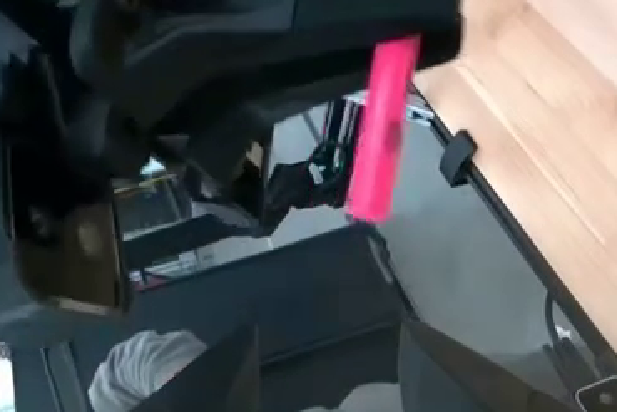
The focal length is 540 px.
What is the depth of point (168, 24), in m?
0.114
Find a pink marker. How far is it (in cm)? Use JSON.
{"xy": [370, 203], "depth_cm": 11.5}
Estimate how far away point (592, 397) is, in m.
0.394
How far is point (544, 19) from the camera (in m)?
0.397
